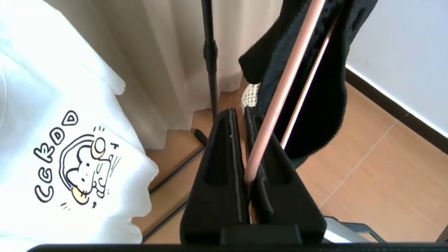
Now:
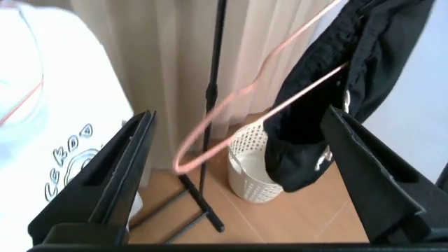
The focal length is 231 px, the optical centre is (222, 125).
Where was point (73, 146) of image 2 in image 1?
[59, 138]
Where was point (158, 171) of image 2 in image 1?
[174, 132]
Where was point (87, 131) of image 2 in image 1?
[70, 119]
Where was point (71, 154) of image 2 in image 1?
[60, 146]
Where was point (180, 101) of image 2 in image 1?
[182, 59]
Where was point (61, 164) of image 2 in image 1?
[50, 161]
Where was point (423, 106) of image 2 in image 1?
out of view
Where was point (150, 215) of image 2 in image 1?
[171, 175]
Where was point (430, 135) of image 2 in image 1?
out of view
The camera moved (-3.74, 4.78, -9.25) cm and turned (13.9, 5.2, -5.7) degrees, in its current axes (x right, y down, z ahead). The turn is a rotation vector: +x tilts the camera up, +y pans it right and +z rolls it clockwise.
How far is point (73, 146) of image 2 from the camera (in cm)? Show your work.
In image 1: (59, 138)
Lens distortion: small
Corrected for the turn = (59, 138) rotated by (-13.9, -5.2, 5.7) degrees = (15, 180)
Parallax in x = 15 - 73 = -58 px
Pixels from centre = 15 - 222 = -207 px
Depth = (focal length * move right - pixels from centre * move ahead) / parallax = (231 * (-3.74) - (-207) * (-9.25)) / (-58) = (-863.94 - 1914.75) / (-58) = -2778.69 / (-58) = 47.9 cm
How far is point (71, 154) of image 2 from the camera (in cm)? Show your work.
In image 1: (60, 146)
Lens distortion: small
Corrected for the turn = (60, 146) rotated by (-13.9, -5.2, 5.7) degrees = (13, 189)
Parallax in x = 13 - 71 = -58 px
Pixels from centre = 13 - 222 = -209 px
Depth = (focal length * move right - pixels from centre * move ahead) / parallax = (231 * (-3.74) - (-209) * (-9.25)) / (-58) = (-863.94 - 1933.25) / (-58) = -2797.19 / (-58) = 48.2 cm
